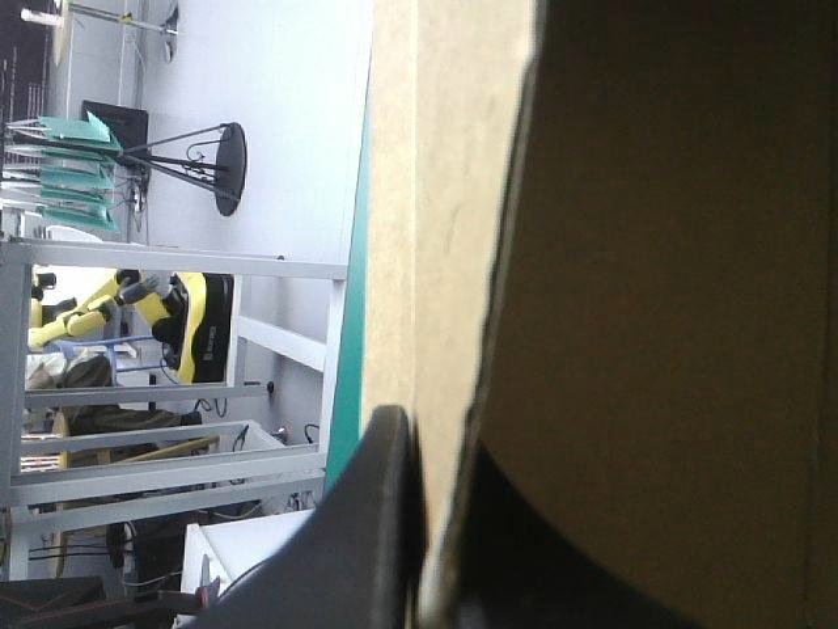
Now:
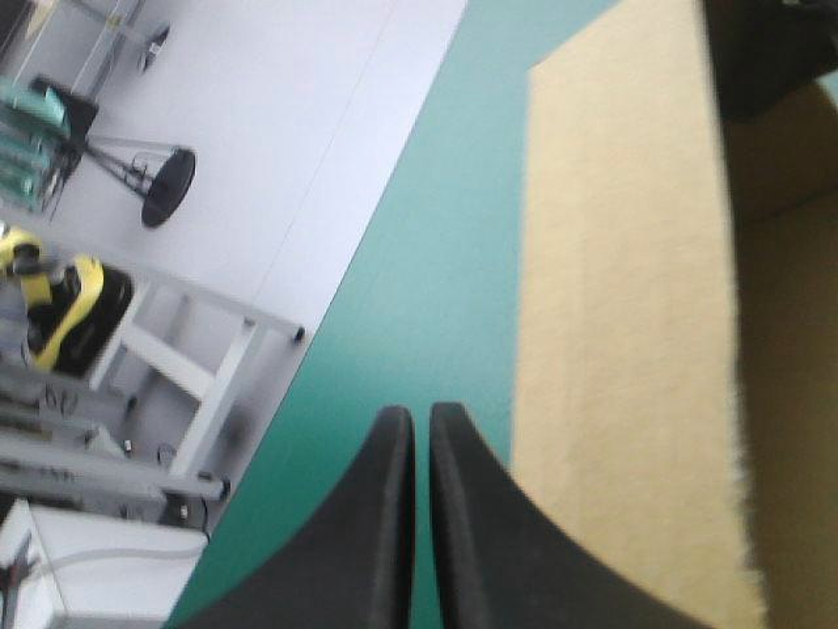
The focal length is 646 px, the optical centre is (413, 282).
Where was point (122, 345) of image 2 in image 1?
[240, 338]
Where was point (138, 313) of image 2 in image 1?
[242, 305]
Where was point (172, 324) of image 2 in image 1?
[276, 305]
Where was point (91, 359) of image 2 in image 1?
[223, 358]
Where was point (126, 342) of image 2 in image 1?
[243, 335]
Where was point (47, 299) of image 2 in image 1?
[163, 313]
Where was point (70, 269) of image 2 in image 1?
[173, 277]
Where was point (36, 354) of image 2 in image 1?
[175, 368]
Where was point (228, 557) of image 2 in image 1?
hidden
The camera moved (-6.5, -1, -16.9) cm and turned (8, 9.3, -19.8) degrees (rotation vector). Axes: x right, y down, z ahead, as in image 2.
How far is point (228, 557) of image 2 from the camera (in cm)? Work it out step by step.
In image 1: hidden, so can't triangulate
Depth by eye ≈ 61.2 cm
